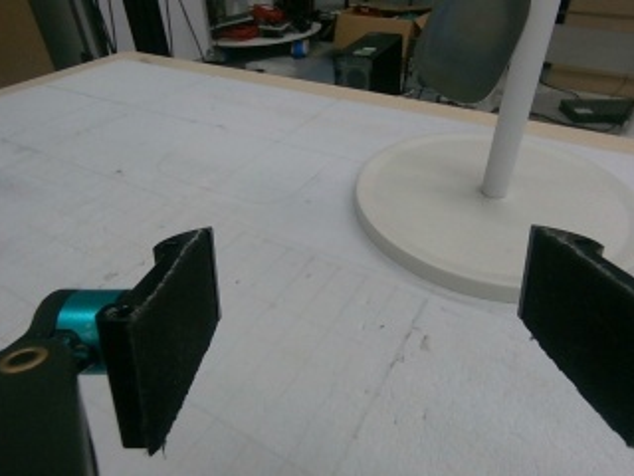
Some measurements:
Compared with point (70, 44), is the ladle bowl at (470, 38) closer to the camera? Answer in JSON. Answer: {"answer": true}
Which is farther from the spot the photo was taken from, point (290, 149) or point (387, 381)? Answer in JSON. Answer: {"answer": "point (290, 149)"}
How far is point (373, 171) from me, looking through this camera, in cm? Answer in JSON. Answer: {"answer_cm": 34.9}
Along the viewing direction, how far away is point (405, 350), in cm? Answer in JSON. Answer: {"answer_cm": 22.5}
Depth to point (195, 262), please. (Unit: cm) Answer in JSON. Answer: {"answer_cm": 9.2}
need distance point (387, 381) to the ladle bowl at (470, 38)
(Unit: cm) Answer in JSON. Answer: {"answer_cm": 17.1}
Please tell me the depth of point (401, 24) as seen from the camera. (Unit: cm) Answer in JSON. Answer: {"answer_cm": 239.5}
